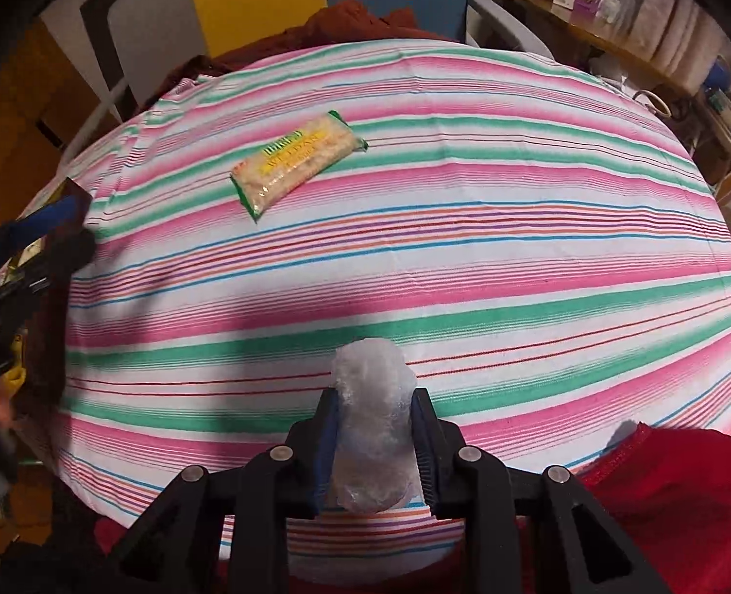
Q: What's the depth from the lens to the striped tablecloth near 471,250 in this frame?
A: 18.7 cm
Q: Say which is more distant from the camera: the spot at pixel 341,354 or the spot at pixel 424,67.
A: the spot at pixel 424,67
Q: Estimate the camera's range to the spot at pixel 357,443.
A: 10.8 cm
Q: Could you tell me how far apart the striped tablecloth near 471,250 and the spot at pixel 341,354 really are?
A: 11.4 cm
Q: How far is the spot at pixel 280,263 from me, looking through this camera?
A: 19.8 cm
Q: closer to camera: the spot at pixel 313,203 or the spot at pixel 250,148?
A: the spot at pixel 313,203
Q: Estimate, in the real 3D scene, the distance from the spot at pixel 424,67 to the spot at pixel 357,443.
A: 36.2 cm
